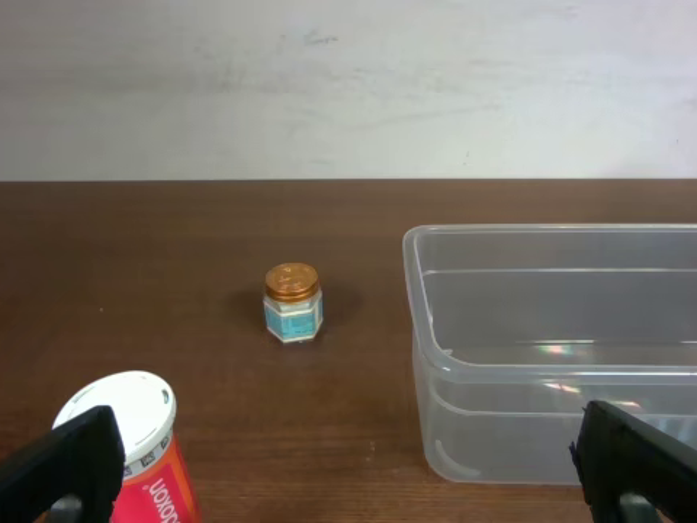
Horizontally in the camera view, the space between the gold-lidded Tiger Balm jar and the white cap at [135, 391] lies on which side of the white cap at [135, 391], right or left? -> right
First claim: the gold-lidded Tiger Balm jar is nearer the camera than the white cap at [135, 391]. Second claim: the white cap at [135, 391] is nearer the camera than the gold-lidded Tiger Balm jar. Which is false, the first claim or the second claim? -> the first claim
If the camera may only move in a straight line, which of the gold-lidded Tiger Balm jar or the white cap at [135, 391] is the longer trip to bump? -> the gold-lidded Tiger Balm jar
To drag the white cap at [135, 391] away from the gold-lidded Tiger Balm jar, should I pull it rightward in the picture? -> no
